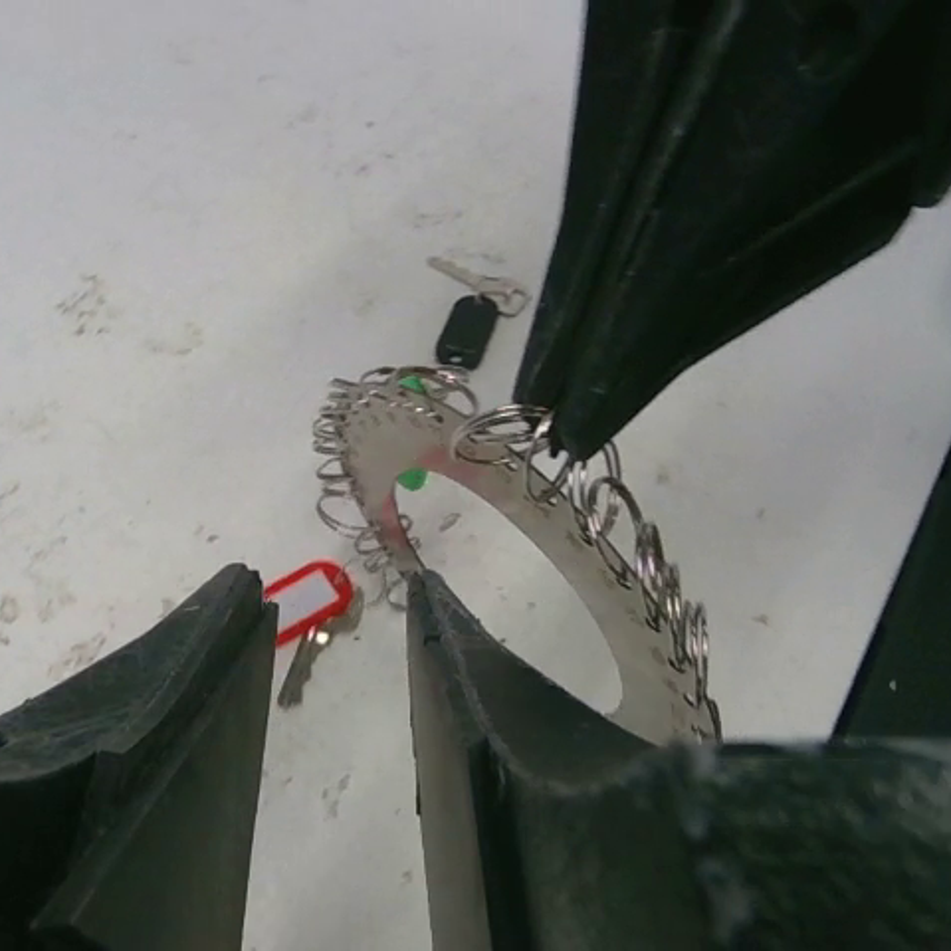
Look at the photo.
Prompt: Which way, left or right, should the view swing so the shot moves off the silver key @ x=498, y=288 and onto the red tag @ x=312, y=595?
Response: left

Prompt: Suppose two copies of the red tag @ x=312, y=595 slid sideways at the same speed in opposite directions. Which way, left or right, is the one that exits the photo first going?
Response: left

